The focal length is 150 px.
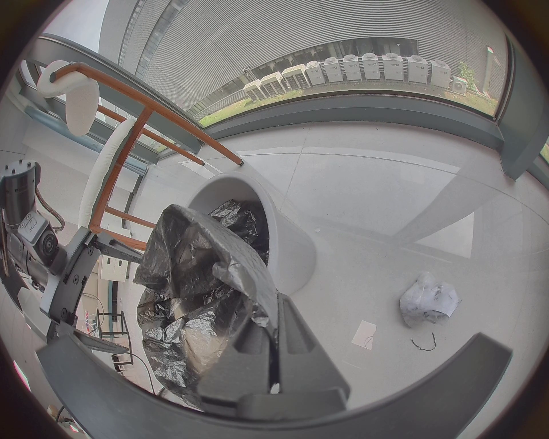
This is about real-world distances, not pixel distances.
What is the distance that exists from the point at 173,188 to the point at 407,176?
124.4cm

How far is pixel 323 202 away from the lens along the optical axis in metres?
0.366

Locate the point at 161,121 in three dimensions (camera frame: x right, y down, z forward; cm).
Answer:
(-66.4, -58.0, 64.5)

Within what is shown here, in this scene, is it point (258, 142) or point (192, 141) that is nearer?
point (258, 142)

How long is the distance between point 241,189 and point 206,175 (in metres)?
0.609

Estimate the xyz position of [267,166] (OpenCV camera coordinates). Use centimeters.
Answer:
(-2.3, -18.5, 50.1)

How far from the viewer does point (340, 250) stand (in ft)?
1.040

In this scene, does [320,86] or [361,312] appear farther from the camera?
[320,86]

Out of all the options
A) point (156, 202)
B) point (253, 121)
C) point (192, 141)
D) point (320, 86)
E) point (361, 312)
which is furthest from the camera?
point (156, 202)

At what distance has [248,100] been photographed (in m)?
0.518

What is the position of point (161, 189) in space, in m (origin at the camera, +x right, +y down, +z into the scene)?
(-1.006, -0.271, 1.127)

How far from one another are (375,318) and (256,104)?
0.810 metres

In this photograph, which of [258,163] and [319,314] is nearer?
[319,314]

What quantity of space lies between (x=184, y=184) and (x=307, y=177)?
805 mm

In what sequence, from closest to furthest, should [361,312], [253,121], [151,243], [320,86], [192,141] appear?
[151,243] → [361,312] → [320,86] → [253,121] → [192,141]

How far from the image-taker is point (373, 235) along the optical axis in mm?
287

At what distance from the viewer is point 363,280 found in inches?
10.76

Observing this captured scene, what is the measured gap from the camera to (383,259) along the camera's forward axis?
0.263 metres

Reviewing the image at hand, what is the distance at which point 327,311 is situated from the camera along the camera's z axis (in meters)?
0.292

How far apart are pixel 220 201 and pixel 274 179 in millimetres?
250

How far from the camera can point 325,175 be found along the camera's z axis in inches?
15.07

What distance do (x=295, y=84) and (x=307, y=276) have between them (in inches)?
23.23

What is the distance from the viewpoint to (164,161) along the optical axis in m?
1.418
